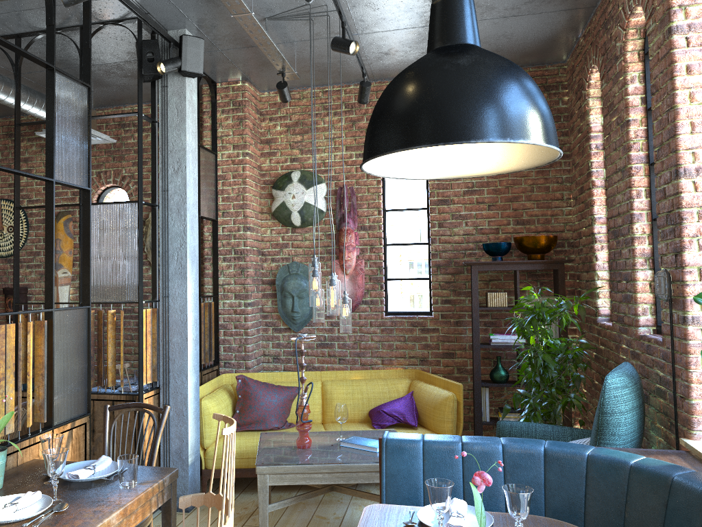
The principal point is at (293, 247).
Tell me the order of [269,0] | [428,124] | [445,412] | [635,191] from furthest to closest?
[445,412]
[269,0]
[635,191]
[428,124]

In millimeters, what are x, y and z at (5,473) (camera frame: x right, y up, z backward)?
(-1262, -992, -2654)

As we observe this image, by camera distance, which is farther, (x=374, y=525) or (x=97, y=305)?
(x=97, y=305)

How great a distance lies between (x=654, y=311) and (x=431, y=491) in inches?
81.7

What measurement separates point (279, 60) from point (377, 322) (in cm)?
236

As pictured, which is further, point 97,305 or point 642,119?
point 97,305

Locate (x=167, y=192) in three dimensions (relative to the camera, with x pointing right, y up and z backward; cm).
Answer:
(-88, 39, -420)

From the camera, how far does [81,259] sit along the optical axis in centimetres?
406

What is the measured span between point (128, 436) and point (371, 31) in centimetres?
324

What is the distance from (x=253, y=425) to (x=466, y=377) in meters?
1.85

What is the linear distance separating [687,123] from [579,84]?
6.60 ft

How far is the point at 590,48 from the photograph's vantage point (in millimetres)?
4213

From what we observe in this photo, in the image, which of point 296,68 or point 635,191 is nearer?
point 635,191

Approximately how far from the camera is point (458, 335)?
5.16 m

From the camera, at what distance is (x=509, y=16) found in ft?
13.6

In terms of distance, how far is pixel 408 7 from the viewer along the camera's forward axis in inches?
156

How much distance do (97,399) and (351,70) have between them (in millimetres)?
3286

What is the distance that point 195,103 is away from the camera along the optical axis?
436 centimetres

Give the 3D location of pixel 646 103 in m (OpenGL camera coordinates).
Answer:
(1.99, 0.81, -3.40)

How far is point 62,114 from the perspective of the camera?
322 centimetres

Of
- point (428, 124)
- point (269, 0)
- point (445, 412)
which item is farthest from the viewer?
point (445, 412)

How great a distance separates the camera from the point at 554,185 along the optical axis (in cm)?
501

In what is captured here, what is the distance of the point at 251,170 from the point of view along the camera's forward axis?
5373 millimetres
